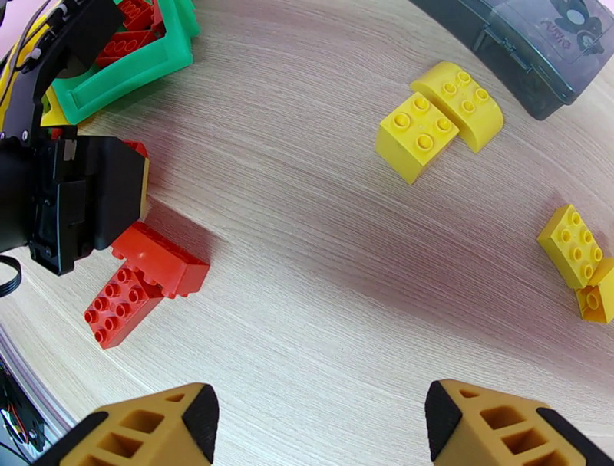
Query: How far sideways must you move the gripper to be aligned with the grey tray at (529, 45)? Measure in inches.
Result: right: 5.0 inches
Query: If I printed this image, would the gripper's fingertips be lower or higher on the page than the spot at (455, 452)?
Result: higher
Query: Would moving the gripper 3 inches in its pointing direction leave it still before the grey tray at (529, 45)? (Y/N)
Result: Y
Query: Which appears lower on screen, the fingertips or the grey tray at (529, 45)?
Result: the fingertips
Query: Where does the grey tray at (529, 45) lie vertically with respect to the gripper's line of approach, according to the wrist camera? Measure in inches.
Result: up: 5.1 inches
